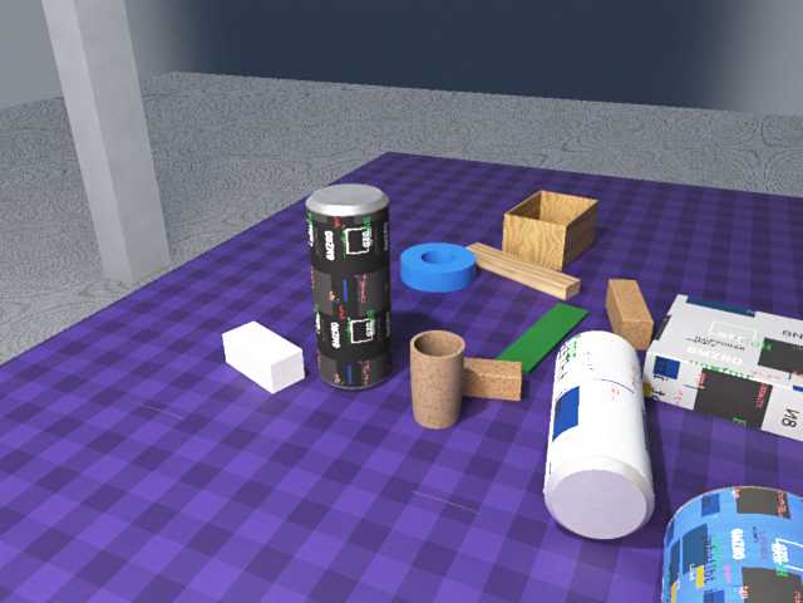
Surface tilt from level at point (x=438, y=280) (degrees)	90
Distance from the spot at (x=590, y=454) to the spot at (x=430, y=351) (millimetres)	139
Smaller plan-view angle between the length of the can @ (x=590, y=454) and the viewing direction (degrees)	15
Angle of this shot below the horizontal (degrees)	27
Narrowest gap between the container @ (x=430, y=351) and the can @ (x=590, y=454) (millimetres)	56
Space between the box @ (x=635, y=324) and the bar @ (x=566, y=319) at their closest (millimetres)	16
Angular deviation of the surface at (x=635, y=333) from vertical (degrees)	0
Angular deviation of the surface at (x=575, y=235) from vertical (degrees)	0
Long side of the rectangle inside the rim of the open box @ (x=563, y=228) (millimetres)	83
